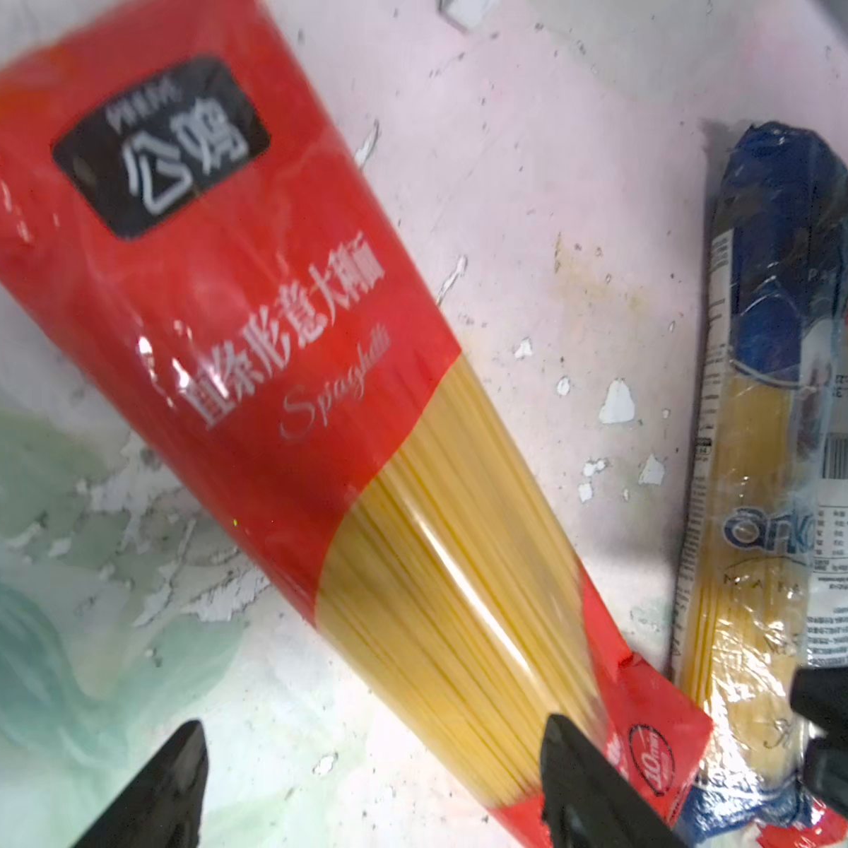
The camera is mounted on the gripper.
How far in the gripper's pointing direction does the blue-ended package @ (782, 237) lie beyond the fingertips in inches? -> about 5 inches
0.59 inches forward along the gripper axis — would that still leave it short of the red-ended pasta package @ (146, 181)? True or false? -> true
Please give the horizontal and the vertical move that line up the jaws with the red-ended pasta package @ (146, 181). In inches, please. -> left: 2 inches and up: 4 inches
Checking alignment with the blue-ended package @ (782, 237): does the arm go left or right? -> right
